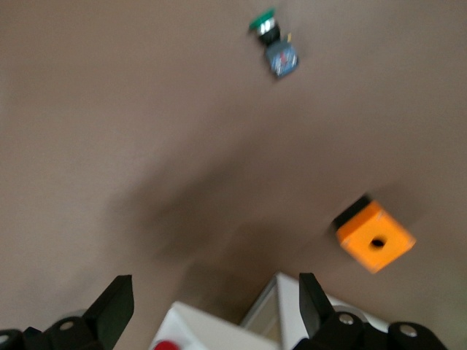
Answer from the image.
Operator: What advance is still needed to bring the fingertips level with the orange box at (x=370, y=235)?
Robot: 238 mm.
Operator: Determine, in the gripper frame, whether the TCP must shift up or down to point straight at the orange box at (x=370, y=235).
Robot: Down.
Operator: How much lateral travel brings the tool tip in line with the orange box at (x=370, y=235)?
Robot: 210 mm right.
